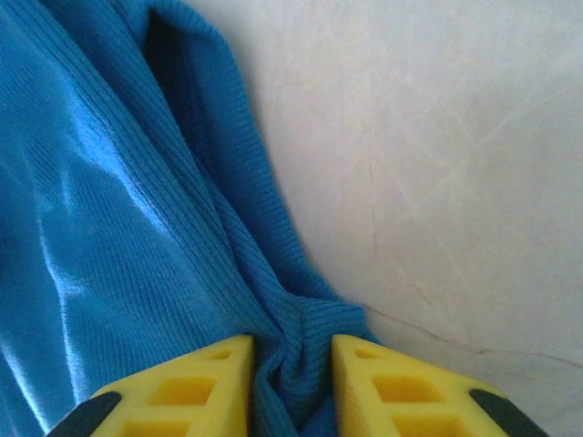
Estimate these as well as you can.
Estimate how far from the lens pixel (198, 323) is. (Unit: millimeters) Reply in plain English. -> Its depth is about 103 millimetres.
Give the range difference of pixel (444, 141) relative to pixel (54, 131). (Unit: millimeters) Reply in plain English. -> Just about -36 millimetres.
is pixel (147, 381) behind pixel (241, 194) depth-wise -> nope
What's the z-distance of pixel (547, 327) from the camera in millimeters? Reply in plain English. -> Estimated at 76 millimetres.
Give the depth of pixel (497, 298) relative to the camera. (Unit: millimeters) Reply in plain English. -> Approximately 80 millimetres.
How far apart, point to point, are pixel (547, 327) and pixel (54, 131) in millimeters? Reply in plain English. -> Roughly 147 millimetres in a straight line.
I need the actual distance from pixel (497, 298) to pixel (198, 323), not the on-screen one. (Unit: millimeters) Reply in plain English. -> It's about 77 millimetres.
